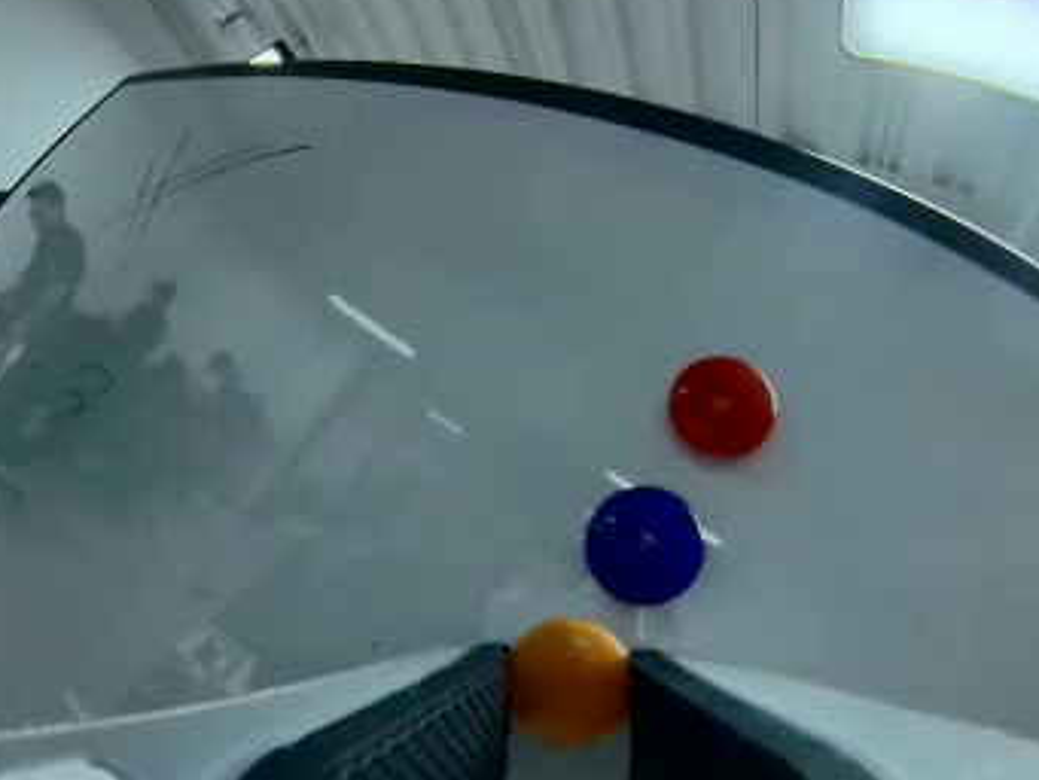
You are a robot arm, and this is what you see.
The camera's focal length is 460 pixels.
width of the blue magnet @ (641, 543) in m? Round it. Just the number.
0.03
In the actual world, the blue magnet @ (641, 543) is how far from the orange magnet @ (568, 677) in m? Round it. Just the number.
0.04
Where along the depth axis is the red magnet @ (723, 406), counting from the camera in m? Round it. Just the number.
0.11
